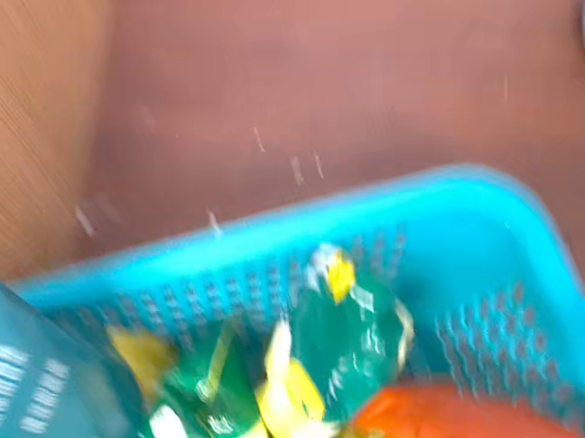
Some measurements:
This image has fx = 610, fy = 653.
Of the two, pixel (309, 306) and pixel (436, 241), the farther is pixel (436, 241).
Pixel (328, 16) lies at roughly 47.8 centimeters from the camera.
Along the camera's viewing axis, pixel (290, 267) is 31.0 centimeters out.
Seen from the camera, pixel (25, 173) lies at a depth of 30.5 centimeters.
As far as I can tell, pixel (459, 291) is 34.5 centimeters from the camera.
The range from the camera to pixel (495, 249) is 31.6 centimeters.
